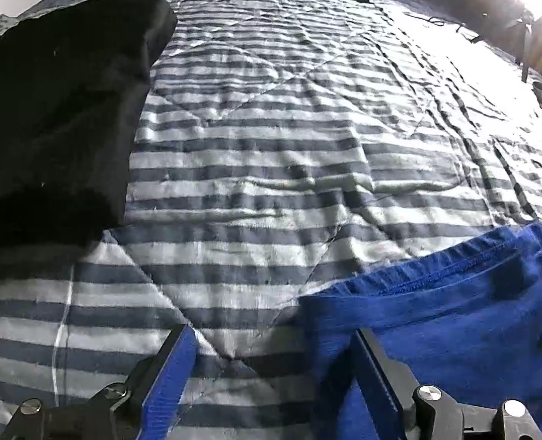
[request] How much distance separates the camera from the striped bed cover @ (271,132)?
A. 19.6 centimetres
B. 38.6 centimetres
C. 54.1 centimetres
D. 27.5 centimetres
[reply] A. 19.6 centimetres
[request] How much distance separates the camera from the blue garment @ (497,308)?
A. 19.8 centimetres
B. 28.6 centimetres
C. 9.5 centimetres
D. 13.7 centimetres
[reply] D. 13.7 centimetres
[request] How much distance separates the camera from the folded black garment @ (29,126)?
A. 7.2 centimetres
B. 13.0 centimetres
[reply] B. 13.0 centimetres
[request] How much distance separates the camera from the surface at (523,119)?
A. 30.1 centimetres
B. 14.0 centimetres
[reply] A. 30.1 centimetres
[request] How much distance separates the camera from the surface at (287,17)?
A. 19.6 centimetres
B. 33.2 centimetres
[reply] B. 33.2 centimetres
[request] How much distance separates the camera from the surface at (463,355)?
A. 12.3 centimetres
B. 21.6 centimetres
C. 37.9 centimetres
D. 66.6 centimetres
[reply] A. 12.3 centimetres
